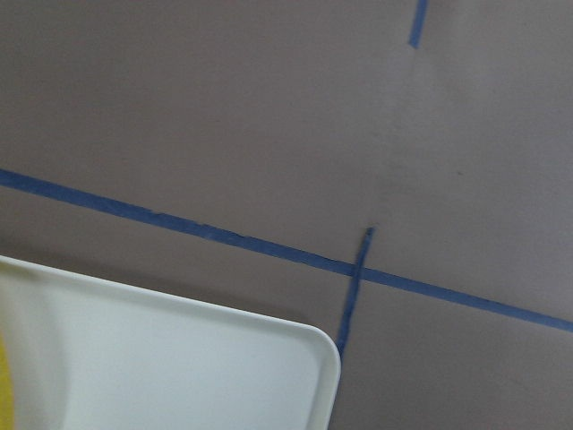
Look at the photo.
Estimate how far from the lens the spot at pixel x=93, y=196 is.
a) 192mm
b) 275mm
b

Find the distance between the spot at pixel x=126, y=402 and the camera.
a) 271mm
b) 131mm
c) 188mm
a

Is the spot at pixel x=189, y=128 nearer the camera than the spot at pixel x=540, y=86, or is it the reverse?
a) the spot at pixel x=189, y=128
b) the spot at pixel x=540, y=86
a

Which is closest to the camera between the spot at pixel x=98, y=261 and the spot at pixel x=426, y=290?
a) the spot at pixel x=426, y=290
b) the spot at pixel x=98, y=261
b

What's the depth to the spot at pixel x=473, y=314?
a) 546mm
b) 368mm
b

